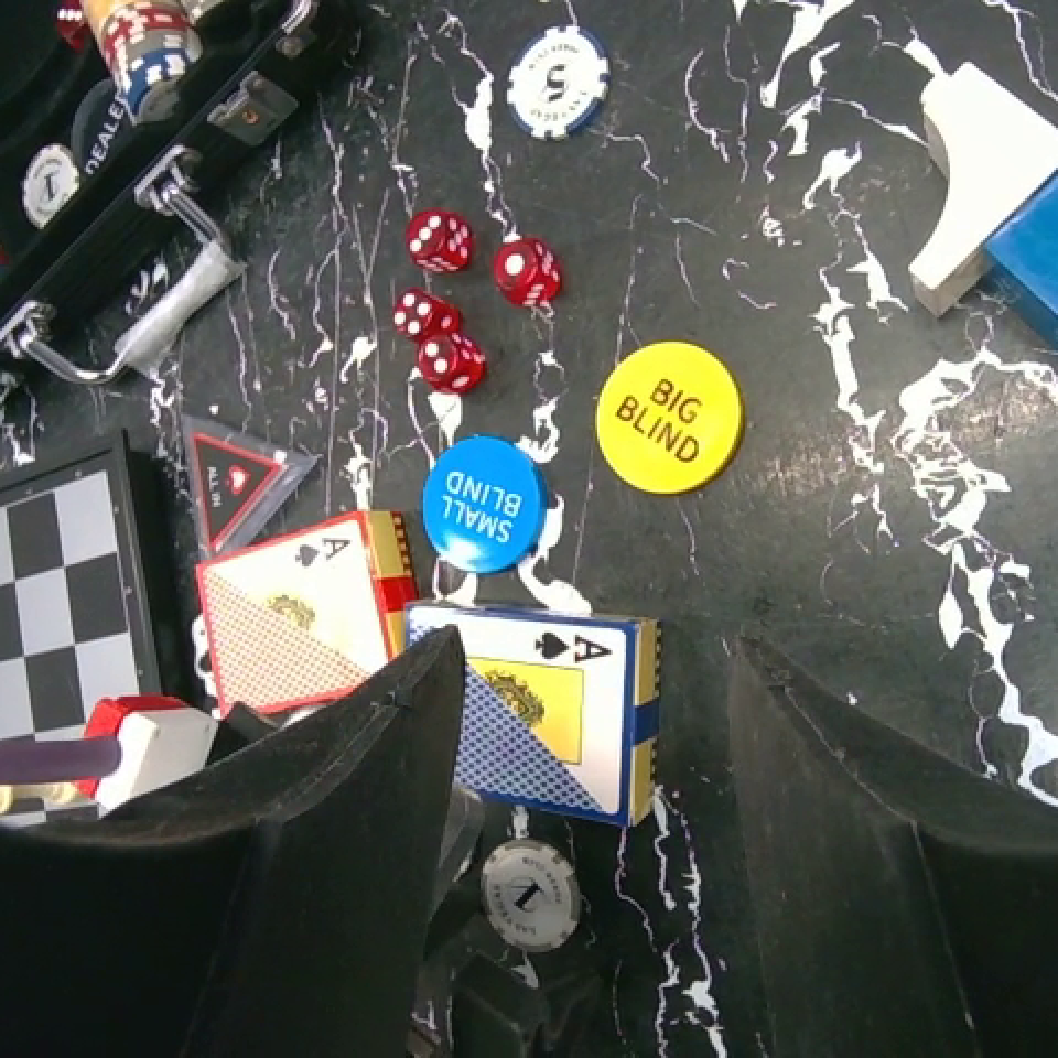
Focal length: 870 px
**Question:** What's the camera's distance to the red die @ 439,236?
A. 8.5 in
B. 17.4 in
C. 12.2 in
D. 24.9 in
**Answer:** C.

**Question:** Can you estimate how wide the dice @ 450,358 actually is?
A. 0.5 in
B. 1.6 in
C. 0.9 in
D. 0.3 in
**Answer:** C.

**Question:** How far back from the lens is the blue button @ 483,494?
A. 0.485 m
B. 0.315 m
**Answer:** B.

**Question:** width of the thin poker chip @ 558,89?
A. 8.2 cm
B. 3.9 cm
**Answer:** B.

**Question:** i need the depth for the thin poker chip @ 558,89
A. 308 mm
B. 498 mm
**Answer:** A.

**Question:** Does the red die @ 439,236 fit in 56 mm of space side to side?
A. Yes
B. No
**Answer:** A.

